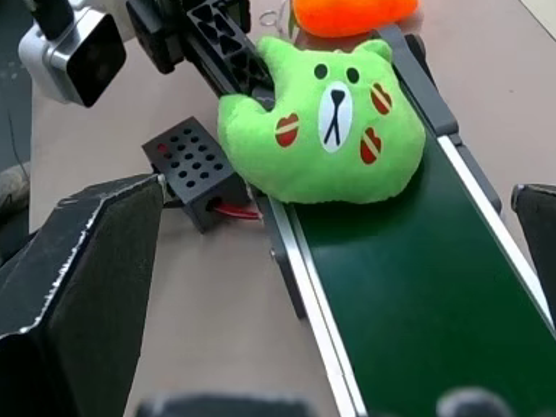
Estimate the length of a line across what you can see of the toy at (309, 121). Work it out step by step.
Physical size ~ 9.6 cm
Edge pixels: (219, 119), (420, 124)
Size in the image = sqrt((420 - 219)**2 + (124 - 119)**2) = 201 px
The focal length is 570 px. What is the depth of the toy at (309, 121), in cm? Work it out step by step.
Distance = focal length * physical size / size in the image = 570 * 9.6 / 201 = 27.2 cm
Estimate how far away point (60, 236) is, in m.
0.07
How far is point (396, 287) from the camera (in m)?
0.25
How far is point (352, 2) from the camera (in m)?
0.42
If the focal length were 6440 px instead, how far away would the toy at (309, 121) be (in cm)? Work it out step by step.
Distance = focal length * physical size / size in the image = 6440 * 9.6 / 201 = 307.6 cm
